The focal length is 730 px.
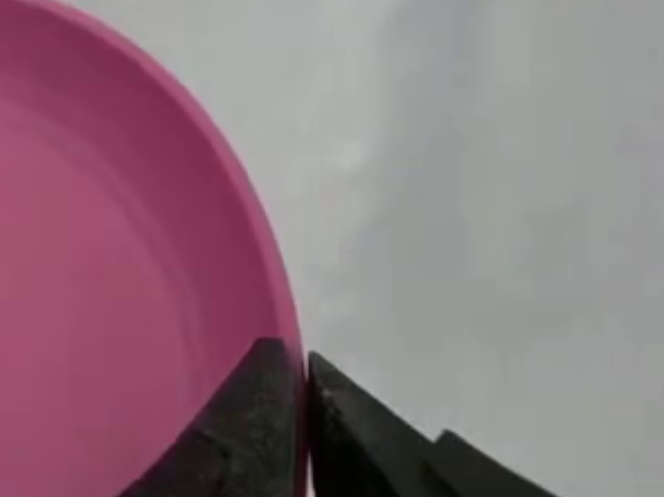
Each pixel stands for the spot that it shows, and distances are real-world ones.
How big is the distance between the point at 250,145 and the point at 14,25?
0.09m

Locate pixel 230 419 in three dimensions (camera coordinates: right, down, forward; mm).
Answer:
(-11, 18, 77)

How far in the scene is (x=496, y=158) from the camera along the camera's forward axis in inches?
9.54

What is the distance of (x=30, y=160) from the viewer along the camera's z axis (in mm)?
145

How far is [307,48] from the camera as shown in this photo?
0.25m

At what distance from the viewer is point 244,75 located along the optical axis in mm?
238

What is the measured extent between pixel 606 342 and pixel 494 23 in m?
0.12

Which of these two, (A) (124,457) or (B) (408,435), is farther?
(A) (124,457)

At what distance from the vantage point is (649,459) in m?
0.20

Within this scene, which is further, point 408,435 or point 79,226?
point 79,226

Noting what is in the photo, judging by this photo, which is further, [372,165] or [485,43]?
[485,43]

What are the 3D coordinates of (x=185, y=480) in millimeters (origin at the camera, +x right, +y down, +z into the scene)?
(-13, 20, 63)

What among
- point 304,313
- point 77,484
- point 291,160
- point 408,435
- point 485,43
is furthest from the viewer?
point 485,43

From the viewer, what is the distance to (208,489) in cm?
6.2

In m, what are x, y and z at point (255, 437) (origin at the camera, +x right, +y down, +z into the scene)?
(-0.008, 0.019, 0.073)

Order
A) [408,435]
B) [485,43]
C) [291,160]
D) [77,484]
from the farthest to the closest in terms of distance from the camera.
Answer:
[485,43] > [291,160] > [77,484] > [408,435]

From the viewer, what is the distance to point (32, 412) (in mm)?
127

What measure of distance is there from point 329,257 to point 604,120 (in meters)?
0.11

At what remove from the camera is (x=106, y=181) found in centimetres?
14.4

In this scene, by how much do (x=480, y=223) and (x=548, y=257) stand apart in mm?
21

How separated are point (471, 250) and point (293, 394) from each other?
143 millimetres

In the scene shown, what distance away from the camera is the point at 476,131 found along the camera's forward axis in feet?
0.81

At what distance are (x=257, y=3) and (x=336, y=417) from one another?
0.20 meters
